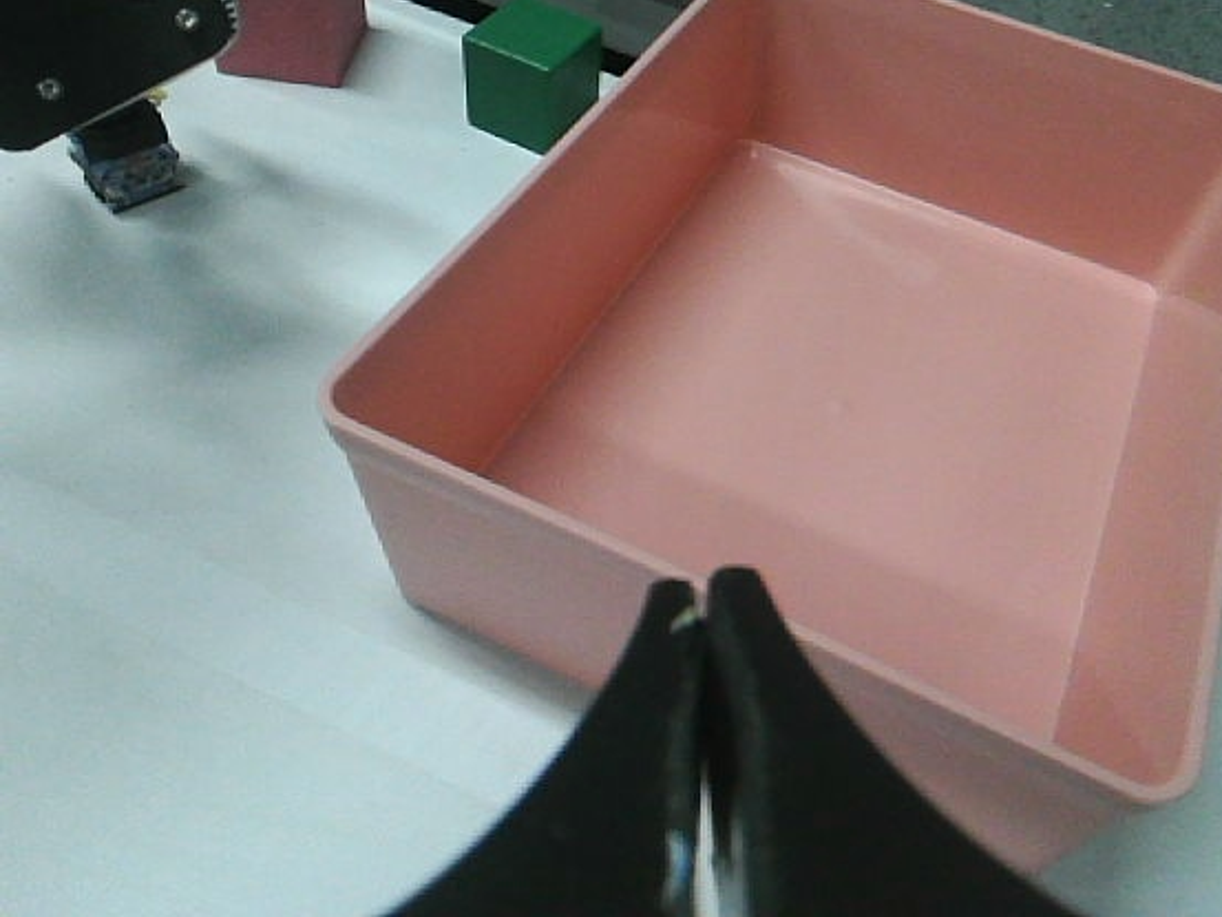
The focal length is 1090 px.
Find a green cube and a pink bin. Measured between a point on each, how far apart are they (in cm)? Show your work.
Green cube: pixel (533, 56), depth ≈ 50.3 cm
Pink bin: pixel (871, 308), depth ≈ 48.3 cm
Difference in the image plane ≈ 19.3 cm
Depth difference = 50.3 − 48.3 = 2.0 cm
Total distance = √(difference in the image plane² + depth difference²) = √(19.3² + 2.0²) = 19.4 cm
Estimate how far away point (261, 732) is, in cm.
33.1
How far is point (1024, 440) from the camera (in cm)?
44.0
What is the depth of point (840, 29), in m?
0.498
